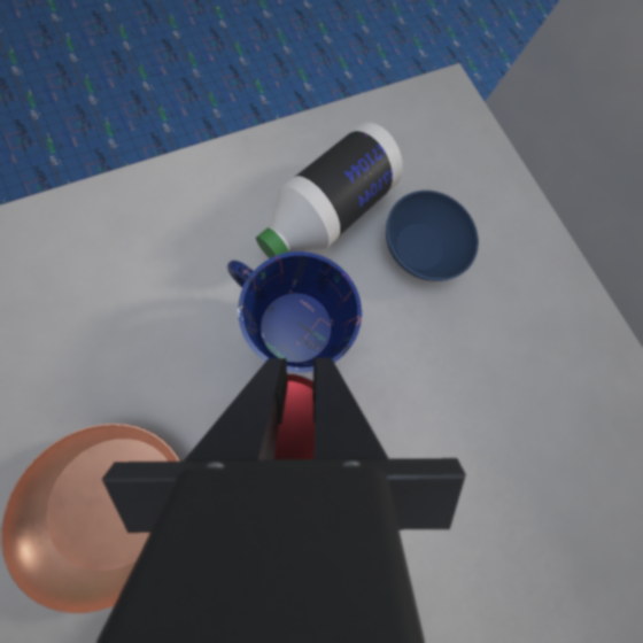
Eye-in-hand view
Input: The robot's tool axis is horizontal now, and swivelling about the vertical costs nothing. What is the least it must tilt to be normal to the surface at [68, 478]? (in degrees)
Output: 90
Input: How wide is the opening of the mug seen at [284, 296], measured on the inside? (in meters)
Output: 0.084
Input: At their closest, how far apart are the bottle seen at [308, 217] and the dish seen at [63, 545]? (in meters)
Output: 0.176
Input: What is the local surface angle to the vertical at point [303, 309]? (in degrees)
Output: 90
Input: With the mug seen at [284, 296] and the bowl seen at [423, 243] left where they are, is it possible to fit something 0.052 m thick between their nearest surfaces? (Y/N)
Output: Y
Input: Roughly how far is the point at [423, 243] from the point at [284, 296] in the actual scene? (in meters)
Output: 0.167
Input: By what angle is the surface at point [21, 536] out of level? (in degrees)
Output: 54
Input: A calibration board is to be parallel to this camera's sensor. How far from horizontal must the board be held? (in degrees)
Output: 13
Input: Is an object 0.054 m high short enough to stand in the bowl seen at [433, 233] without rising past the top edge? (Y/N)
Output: N
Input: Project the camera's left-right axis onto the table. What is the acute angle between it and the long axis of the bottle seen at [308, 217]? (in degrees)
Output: 45
